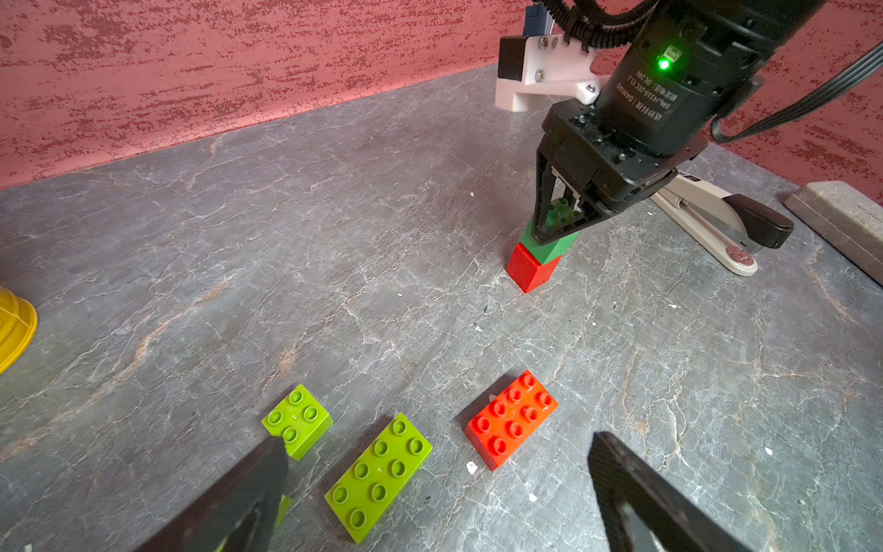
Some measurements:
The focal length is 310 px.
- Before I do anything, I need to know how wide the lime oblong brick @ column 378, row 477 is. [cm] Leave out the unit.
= 3.2
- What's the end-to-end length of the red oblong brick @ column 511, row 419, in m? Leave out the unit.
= 0.066
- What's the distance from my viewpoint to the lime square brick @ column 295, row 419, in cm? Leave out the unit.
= 20.8
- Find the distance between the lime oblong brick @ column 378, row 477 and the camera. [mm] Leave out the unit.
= 194
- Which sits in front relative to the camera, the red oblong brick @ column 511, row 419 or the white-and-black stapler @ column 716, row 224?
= red oblong brick
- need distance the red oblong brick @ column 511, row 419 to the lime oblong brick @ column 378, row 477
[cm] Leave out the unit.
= 9.6
